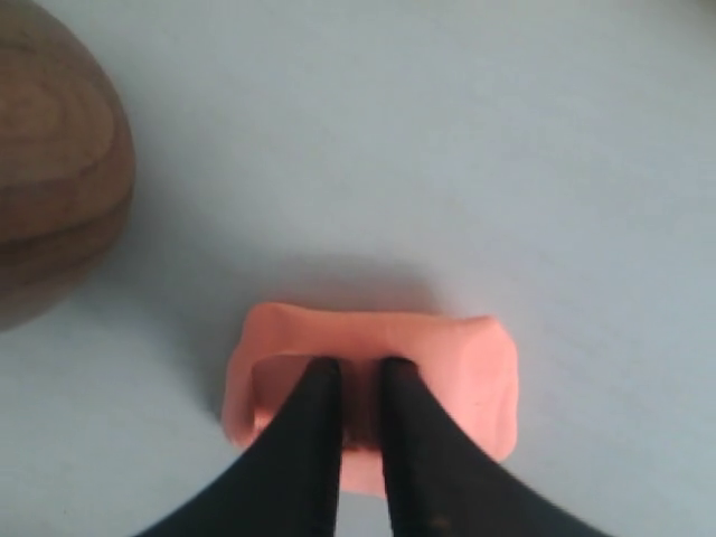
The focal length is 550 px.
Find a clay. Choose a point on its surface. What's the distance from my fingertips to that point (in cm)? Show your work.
Where the fingertips would meet: pixel (363, 401), depth ~ 12.0 cm
Clay: pixel (465, 357), depth ~ 11.9 cm
Ahead = object depth - fingertip depth = 11.9 - 12.0 = -0.1 cm
Right of the fingertips ~ 2.2 cm
Down from the fingertips ~ -1.0 cm
Distance = sqrt(ahead**2 + right**2 + down**2) = sqrt((-0.1)**2 + 2.2**2 + (-1.0)**2) = 2.4 cm
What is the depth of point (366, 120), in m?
0.136
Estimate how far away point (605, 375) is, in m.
0.137
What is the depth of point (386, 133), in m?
0.136
